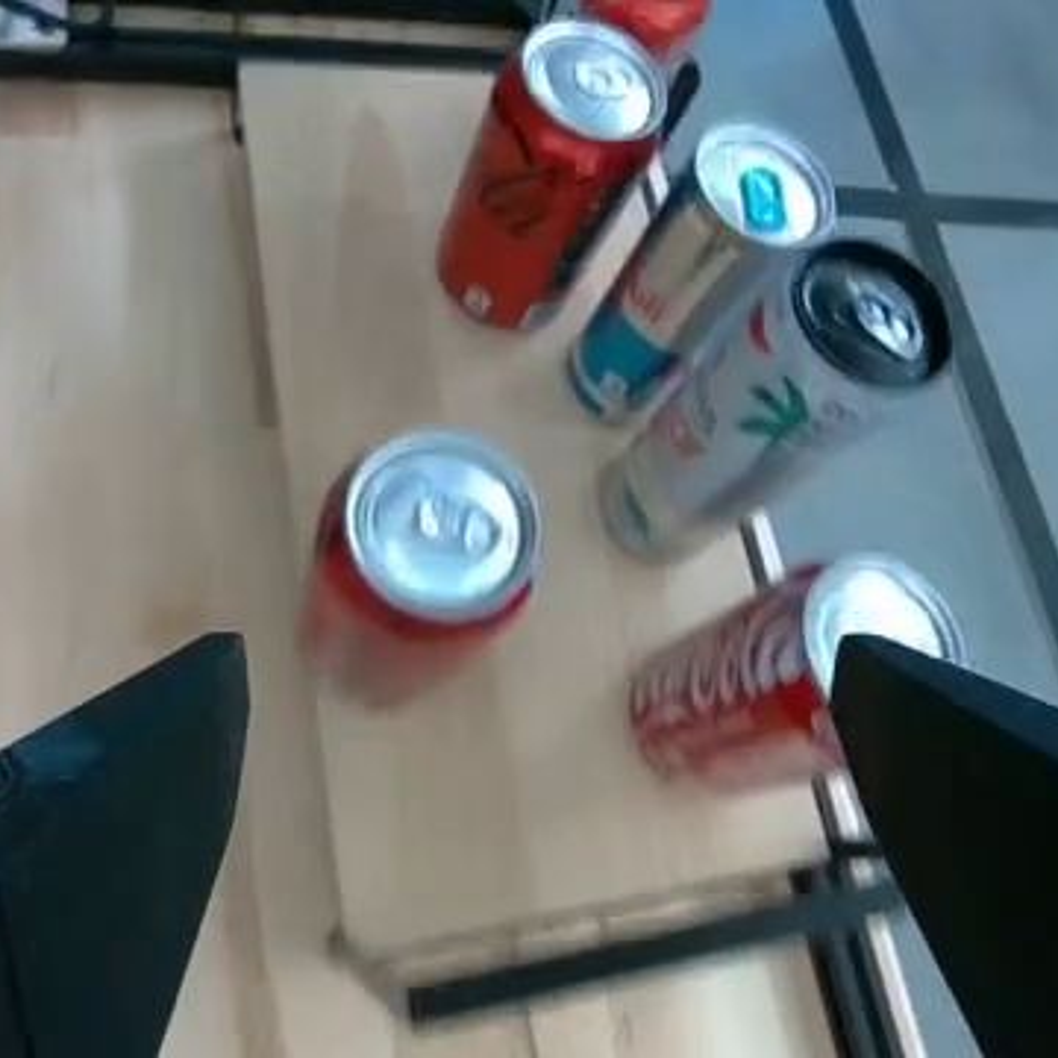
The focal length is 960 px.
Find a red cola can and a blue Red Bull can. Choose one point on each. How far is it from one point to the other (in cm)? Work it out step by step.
Red cola can: at (733, 724), depth ~ 30.3 cm
Blue Red Bull can: at (747, 210), depth ~ 31.6 cm
Difference in the image plane ~ 16.7 cm
Depth difference = 31.6 - 30.3 = 1.3 cm
Distance = sqrt(difference in the image plane**2 + depth difference**2) = sqrt(16.7**2 + 1.3**2) = 16.8 cm
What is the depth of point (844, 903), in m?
0.235
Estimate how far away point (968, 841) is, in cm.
8.3
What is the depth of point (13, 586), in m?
0.388
